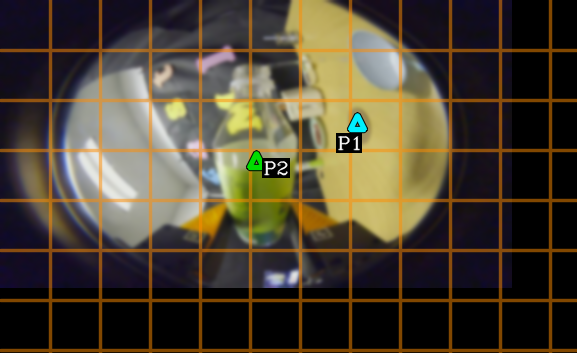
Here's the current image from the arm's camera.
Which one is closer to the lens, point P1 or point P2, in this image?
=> point P2
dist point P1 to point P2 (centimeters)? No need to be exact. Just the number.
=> 38
